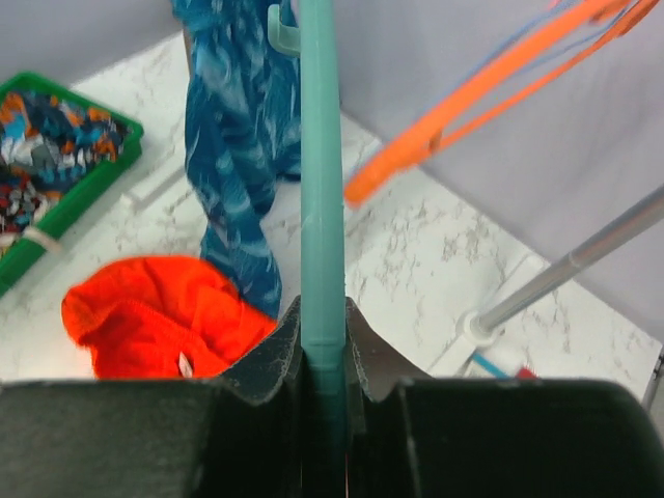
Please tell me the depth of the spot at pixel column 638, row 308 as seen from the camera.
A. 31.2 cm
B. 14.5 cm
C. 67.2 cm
C
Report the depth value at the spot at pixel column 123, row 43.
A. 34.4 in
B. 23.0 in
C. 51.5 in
A
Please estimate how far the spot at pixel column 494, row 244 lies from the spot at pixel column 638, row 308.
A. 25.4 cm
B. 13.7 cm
A
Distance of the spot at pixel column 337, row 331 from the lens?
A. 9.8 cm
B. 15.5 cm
A
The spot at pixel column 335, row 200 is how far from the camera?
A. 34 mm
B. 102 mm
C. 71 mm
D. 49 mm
B
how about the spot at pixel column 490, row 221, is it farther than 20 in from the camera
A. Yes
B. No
A
